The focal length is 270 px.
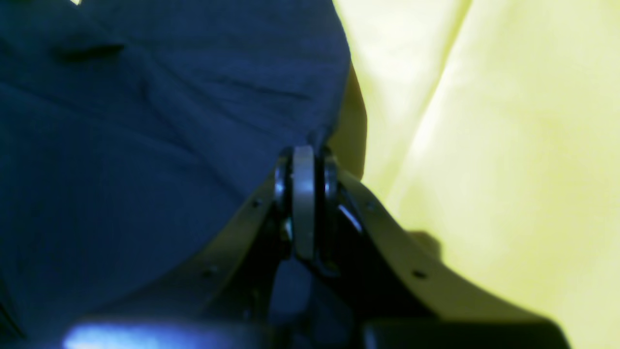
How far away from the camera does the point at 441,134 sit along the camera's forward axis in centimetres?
19.1

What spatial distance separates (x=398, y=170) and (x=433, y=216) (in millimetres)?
39

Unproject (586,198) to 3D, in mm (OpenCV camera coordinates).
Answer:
(195, 16, 185)

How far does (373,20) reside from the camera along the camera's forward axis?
0.679 feet

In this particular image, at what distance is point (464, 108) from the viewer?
0.635 ft

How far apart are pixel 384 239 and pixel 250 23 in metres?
0.199

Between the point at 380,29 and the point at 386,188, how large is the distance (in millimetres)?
124

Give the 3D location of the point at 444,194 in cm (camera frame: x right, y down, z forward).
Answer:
(9.3, 1.4, 18.4)

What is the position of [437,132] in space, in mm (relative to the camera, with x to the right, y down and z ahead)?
(92, -31, 191)

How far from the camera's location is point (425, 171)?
18.6 cm

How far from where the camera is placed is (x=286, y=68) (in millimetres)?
186

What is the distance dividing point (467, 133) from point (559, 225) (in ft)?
0.295

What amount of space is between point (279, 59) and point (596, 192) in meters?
0.243

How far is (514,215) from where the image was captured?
0.186 metres

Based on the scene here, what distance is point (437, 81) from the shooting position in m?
0.197

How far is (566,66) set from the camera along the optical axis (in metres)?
0.196

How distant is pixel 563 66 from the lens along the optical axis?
0.643 feet

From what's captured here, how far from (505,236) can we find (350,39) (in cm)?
18.3
